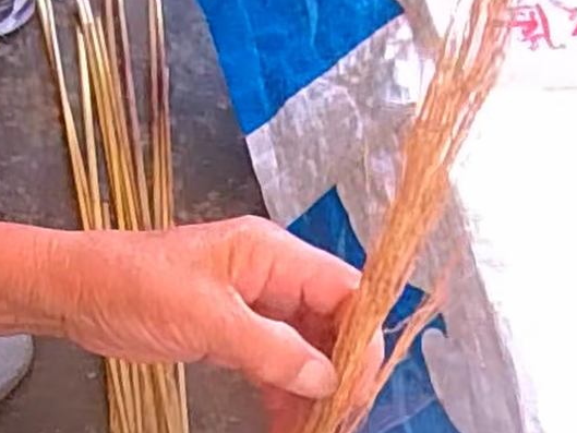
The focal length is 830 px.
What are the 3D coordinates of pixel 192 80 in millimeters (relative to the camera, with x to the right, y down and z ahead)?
(-113, -152, 940)

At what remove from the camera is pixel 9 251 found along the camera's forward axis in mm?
302

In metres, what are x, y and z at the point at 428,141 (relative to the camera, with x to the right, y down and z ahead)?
(0.042, -0.023, 0.278)

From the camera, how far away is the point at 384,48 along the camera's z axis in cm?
66.9

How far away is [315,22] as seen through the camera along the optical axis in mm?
741

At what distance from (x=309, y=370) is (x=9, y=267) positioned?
117 mm

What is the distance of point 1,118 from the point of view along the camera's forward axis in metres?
0.877

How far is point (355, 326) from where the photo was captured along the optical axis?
297mm

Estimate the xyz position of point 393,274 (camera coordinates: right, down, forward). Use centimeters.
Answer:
(3.3, 2.0, 28.8)

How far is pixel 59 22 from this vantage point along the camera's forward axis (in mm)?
934

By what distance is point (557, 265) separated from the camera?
1.852 ft

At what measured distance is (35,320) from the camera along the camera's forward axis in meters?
0.311

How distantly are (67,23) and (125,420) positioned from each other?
0.469 metres

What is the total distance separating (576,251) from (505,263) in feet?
0.157

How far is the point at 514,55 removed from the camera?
62.4 centimetres

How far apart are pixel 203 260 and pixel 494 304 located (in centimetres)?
29.7
